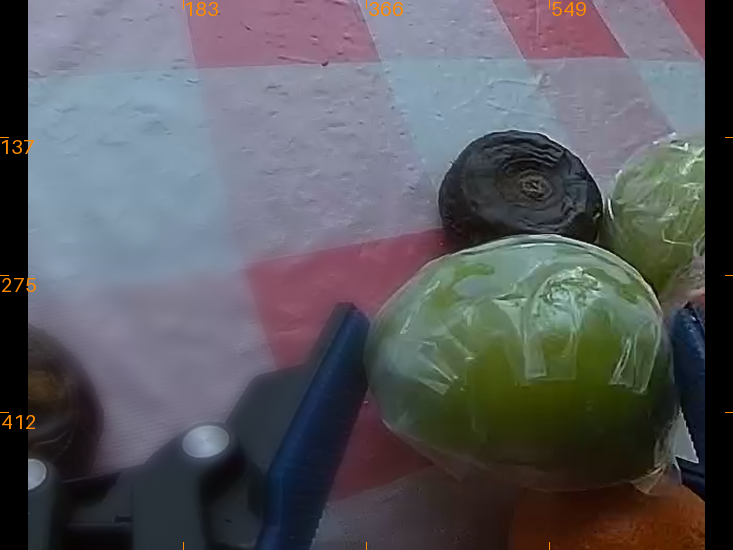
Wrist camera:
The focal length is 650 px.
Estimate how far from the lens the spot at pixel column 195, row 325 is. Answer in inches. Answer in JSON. {"result_in": 5.4}
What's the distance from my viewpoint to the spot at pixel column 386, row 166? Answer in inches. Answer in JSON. {"result_in": 6.8}
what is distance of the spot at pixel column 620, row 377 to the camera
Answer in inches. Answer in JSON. {"result_in": 3.7}
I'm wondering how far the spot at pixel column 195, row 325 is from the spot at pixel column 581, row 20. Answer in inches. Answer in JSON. {"result_in": 7.7}
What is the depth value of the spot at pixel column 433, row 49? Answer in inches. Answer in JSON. {"result_in": 7.8}
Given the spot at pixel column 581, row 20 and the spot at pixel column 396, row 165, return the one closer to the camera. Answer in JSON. {"result": "spot at pixel column 396, row 165"}
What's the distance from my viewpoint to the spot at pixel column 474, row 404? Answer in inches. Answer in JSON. {"result_in": 3.8}
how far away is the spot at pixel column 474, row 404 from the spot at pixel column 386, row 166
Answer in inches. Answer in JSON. {"result_in": 3.6}
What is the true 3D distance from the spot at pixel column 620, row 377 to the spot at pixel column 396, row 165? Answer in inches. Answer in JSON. {"result_in": 3.8}
